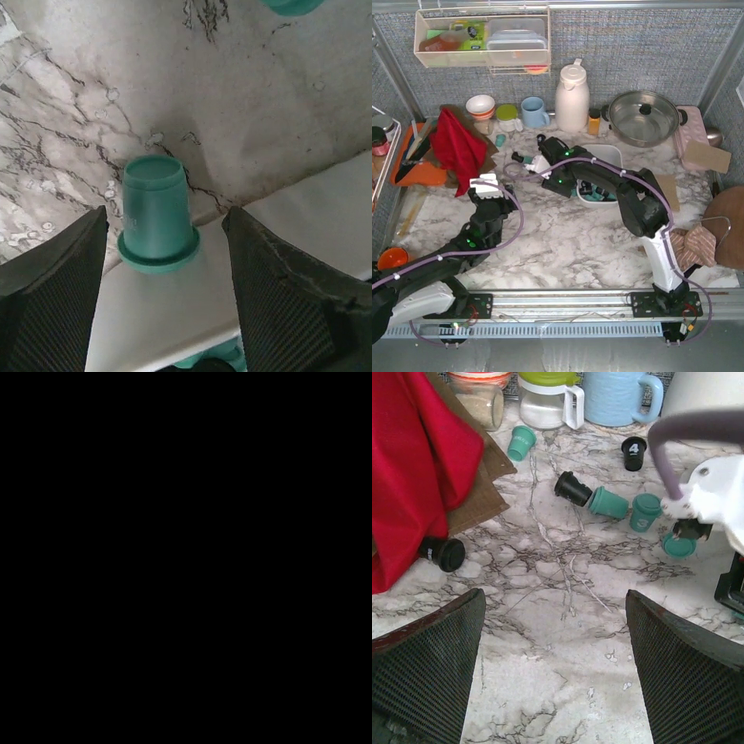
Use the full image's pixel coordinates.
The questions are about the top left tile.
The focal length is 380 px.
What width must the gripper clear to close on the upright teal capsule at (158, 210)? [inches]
~1.1 in

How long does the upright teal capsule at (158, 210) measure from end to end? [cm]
~4.9 cm

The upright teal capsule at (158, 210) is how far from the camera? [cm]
~14.8 cm

